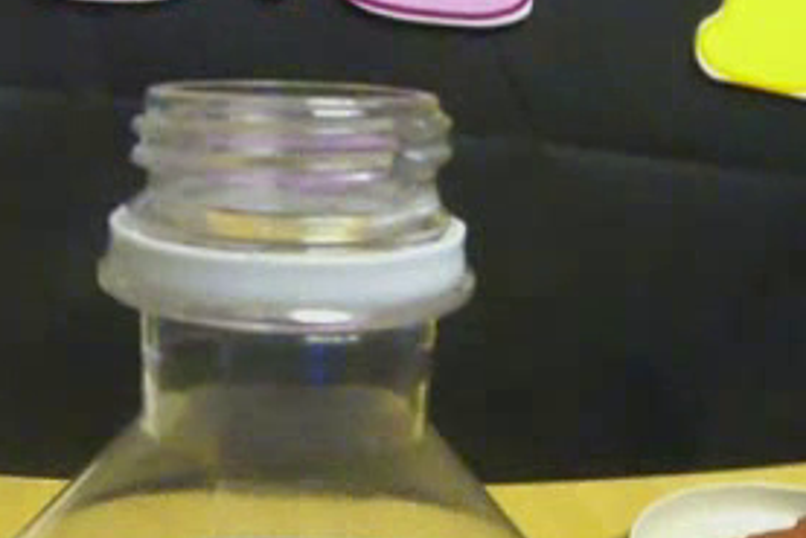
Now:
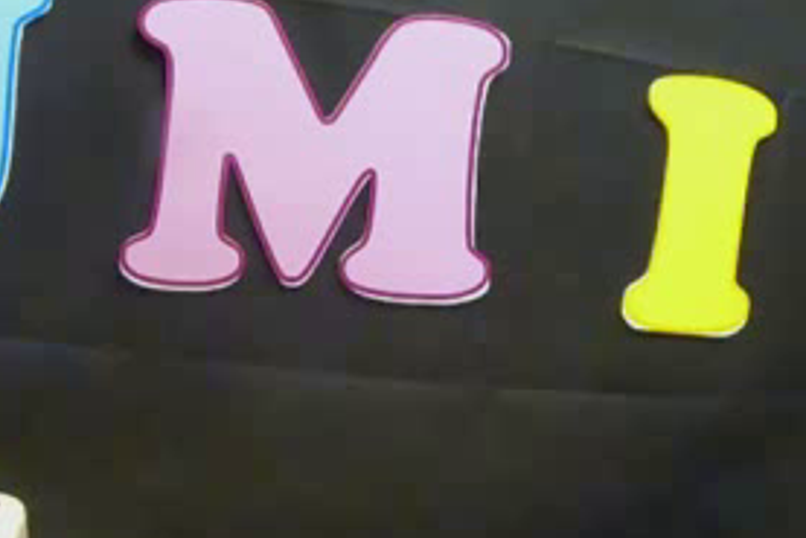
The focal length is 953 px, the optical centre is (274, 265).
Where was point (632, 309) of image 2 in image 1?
[707, 52]
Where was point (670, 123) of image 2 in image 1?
out of view
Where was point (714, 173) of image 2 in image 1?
out of view
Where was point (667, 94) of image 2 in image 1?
out of view
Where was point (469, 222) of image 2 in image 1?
out of view
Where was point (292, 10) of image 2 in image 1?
out of view
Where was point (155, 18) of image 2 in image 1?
out of view
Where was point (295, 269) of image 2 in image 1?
out of view
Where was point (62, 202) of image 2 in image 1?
out of view
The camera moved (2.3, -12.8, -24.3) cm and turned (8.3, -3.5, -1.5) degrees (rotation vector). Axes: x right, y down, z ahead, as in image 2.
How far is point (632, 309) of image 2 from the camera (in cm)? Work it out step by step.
Same point in image 1: (707, 52)
Lens distortion: too large to triangulate
Depth ≈ 92.5 cm
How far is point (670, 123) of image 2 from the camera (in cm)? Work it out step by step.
Same point in image 1: out of view, so can't triangulate
Depth ≈ 91.3 cm
